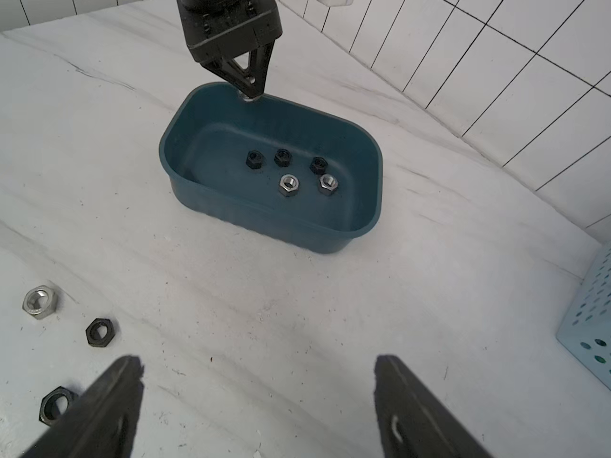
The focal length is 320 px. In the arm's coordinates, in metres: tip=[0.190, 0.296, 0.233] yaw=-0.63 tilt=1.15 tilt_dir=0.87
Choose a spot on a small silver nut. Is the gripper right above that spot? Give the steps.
Small silver nut: at (41, 300)
Where the gripper would land: (218, 432)
Error right in the image ≈ -0.173 m
Error up in the image ≈ 0.091 m
Image right, in the arm's axes = (cos(yaw), sin(yaw)) = (cos(-0.63), sin(-0.63)) = (0.808, -0.589)
Image up, in the arm's axes = (-sin(yaw), cos(yaw)) = (0.589, 0.808)
Move = error right × image right + error up × image up = -0.173 × (0.808, -0.589) + 0.091 × (0.589, 0.808) = (-0.086, 0.175) m
New position = tip + move = (0.190, 0.296) + (-0.086, 0.175) = (0.104, 0.471) m
Length of the move = √((-0.086)² + 0.175²) = 0.195 m
Lined up (within 0.02 m)? 0.195 ≥ 0.02, so no
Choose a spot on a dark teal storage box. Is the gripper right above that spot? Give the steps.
Dark teal storage box: at (221, 126)
Where the gripper would land: (218, 432)
Error right in the image ≈ -0.026 m
Error up in the image ≈ 0.331 m
Image right, in the arm's axes = (cos(yaw), sin(yaw)) = (cos(-0.63), sin(-0.63)) = (0.808, -0.589)
Image up, in the arm's axes = (-sin(yaw), cos(yaw)) = (0.589, 0.808)
Move = error right × image right + error up × image up = -0.026 × (0.808, -0.589) + 0.331 × (0.589, 0.808) = (0.174, 0.283) m
New position = tip + move = (0.190, 0.296) + (0.174, 0.283) = (0.364, 0.579) m
Length of the move = √(0.174² + 0.283²) = 0.332 m
Lined up (within 0.02 m)? 0.332 ≥ 0.02, so no
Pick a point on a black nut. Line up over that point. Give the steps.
Black nut: at (98, 340)
Where the gripper would land: (218, 432)
Error right in the image ≈ -0.111 m
Error up in the image ≈ 0.059 m
Image right, in the arm's axes = (cos(yaw), sin(yaw)) = (cos(-0.63), sin(-0.63)) = (0.808, -0.589)
Image up, in the arm's axes = (-sin(yaw), cos(yaw)) = (0.589, 0.808)
Move = error right × image right + error up × image up = -0.111 × (0.808, -0.589) + 0.059 × (0.589, 0.808) = (-0.055, 0.113) m
New position = tip + move = (0.190, 0.296) + (-0.055, 0.113) = (0.135, 0.409) m
Length of the move = √((-0.055)² + 0.113²) = 0.126 m
Already lined up (within 0.02 m)? 0.126 ≥ 0.02, so no
